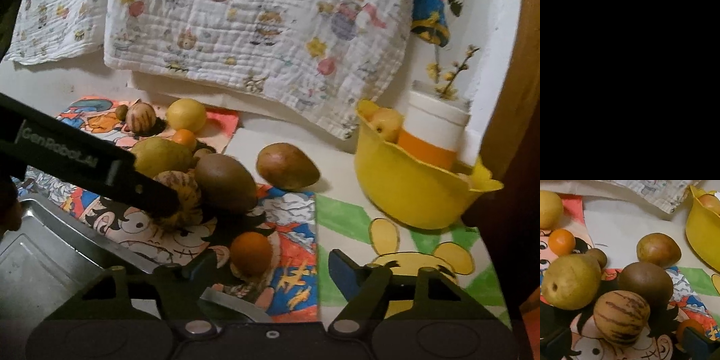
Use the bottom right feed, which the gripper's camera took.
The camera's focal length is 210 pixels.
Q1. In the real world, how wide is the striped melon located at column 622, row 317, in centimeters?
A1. 4.9 centimeters

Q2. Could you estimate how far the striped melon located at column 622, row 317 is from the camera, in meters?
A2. 0.172 meters

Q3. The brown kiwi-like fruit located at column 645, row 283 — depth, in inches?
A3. 8.2 inches

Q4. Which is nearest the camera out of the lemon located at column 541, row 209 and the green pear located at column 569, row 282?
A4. The green pear

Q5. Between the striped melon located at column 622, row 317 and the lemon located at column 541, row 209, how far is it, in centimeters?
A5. 18.4 centimeters

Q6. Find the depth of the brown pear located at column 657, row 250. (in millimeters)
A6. 276 millimeters

